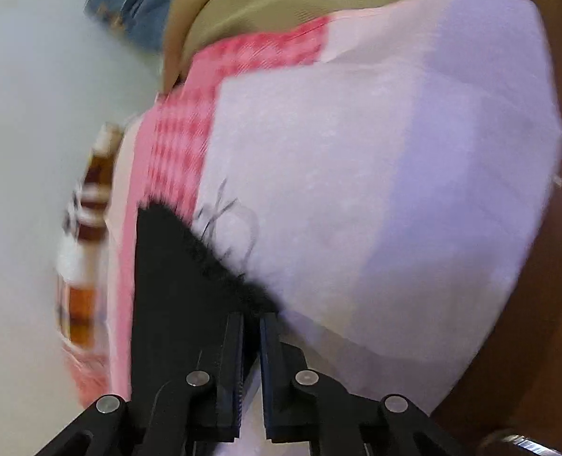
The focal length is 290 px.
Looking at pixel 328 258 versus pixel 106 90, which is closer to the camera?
pixel 328 258

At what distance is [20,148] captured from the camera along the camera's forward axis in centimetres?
49.8

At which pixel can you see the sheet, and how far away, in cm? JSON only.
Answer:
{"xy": [348, 185], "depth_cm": 10.8}

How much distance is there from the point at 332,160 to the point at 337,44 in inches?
6.13

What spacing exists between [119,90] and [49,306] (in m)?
0.650

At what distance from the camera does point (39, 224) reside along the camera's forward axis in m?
0.576

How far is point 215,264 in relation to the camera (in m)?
0.168

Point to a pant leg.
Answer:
(177,285)

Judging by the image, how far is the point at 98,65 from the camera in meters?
0.574

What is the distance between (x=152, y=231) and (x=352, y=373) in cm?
20.8

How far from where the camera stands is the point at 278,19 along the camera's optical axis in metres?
0.256

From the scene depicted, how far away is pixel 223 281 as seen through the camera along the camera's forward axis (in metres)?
0.159

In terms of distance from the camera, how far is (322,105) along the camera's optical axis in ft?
0.391

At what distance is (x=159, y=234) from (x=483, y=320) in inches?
9.08

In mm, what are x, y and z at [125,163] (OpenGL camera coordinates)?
(-279, 122, -467)

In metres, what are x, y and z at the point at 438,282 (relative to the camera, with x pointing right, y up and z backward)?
(0.053, -0.017, -0.086)

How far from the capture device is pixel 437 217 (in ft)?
0.287

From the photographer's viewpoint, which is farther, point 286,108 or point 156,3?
point 156,3

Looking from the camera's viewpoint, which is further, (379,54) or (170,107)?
(170,107)
